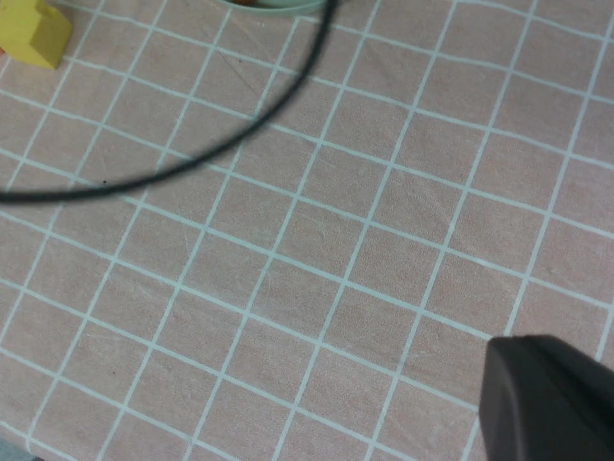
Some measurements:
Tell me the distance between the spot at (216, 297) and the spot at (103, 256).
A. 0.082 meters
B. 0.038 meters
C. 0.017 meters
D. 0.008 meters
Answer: A.
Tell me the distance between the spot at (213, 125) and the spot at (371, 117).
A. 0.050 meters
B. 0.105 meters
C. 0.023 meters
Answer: B.
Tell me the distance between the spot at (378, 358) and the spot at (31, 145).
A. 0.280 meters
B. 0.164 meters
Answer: A.
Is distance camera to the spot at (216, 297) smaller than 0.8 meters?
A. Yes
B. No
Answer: A.
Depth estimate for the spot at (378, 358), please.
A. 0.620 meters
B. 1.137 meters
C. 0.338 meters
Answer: C.
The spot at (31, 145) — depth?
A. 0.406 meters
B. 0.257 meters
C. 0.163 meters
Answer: A.
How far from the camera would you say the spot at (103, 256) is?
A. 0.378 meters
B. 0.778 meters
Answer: A.
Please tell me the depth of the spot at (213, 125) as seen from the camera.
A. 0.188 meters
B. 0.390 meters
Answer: B.
